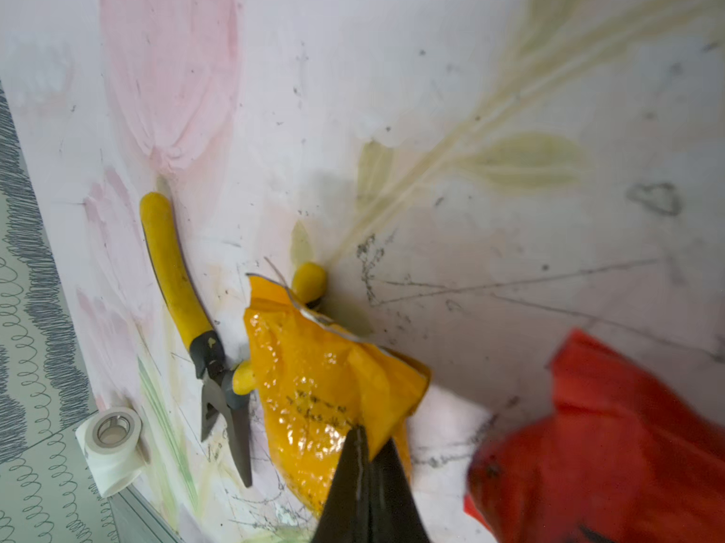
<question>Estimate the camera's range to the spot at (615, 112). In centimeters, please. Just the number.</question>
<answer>6.8</answer>
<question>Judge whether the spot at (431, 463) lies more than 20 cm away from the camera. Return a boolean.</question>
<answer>False</answer>
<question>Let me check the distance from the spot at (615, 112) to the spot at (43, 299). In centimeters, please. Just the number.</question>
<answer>49.3</answer>
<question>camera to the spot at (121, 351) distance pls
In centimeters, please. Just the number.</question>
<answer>27.0</answer>
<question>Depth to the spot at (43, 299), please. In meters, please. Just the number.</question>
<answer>0.348</answer>
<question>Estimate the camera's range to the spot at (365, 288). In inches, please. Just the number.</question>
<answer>4.6</answer>
